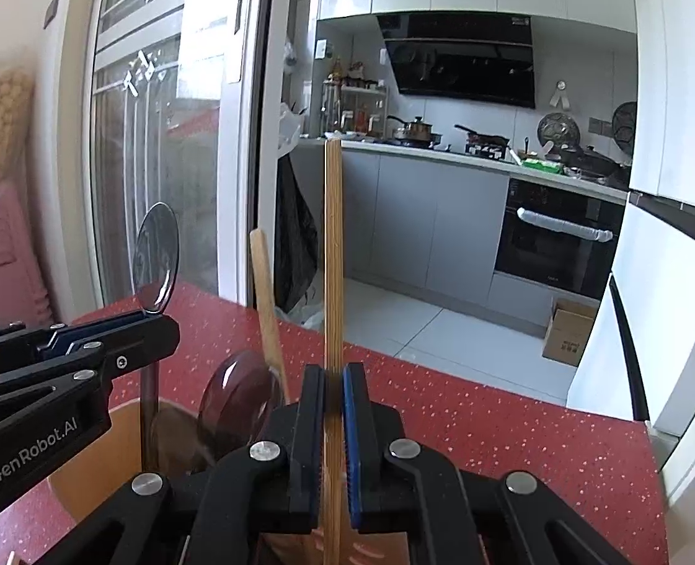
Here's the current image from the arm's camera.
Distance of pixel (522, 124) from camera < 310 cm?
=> Yes
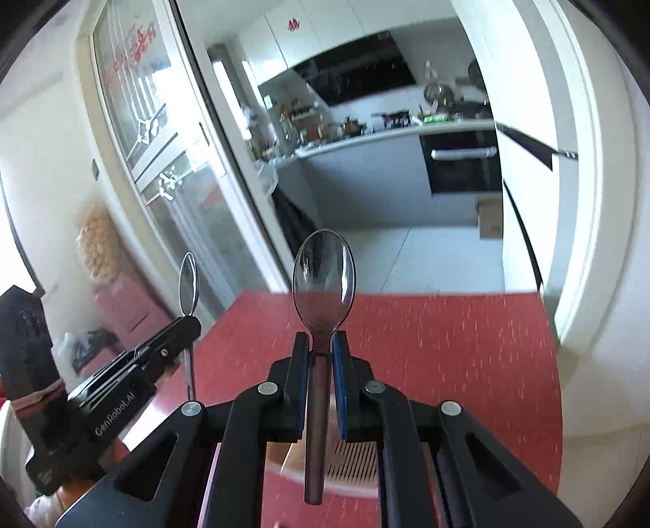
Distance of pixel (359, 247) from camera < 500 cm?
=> Yes
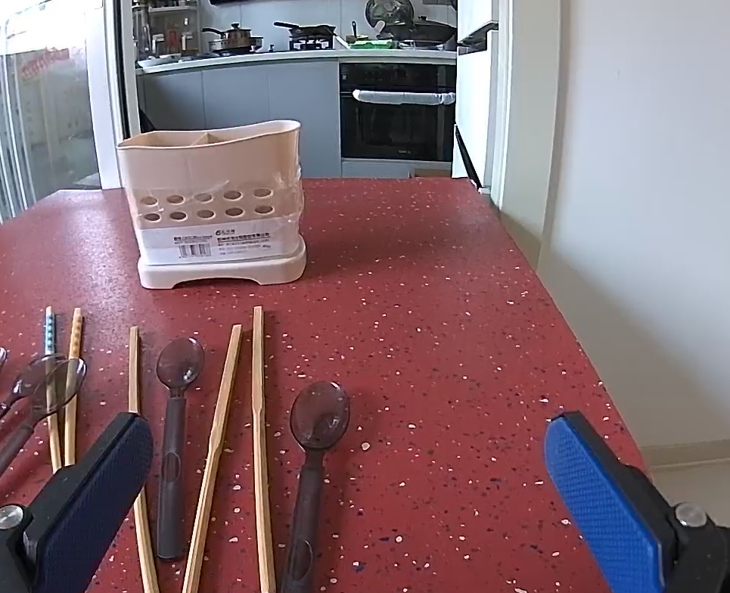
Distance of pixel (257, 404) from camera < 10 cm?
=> No
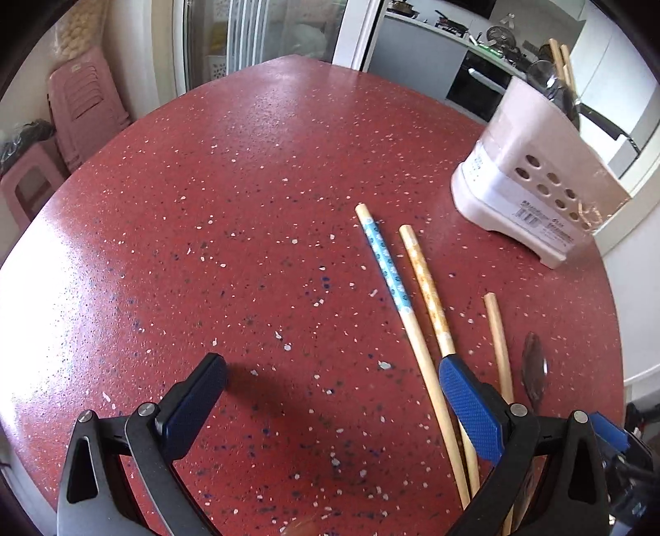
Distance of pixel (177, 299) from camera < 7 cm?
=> No
